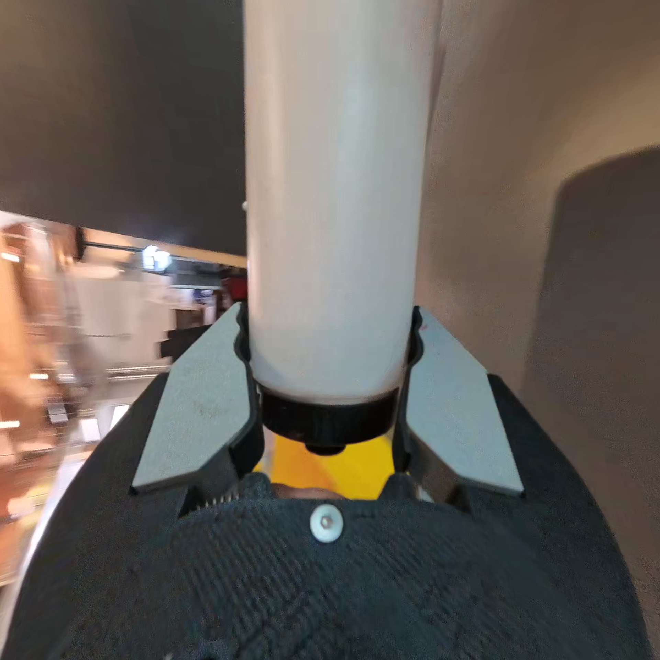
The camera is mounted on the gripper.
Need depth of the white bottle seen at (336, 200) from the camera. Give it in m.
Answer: 0.086 m
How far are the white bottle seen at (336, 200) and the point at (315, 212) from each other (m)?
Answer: 0.007 m
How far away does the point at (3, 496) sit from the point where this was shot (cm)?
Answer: 405.5 cm
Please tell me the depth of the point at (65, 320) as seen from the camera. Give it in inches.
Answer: 180.7 in
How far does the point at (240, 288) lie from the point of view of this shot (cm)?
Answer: 207.5 cm
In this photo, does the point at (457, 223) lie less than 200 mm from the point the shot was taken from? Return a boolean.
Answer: False
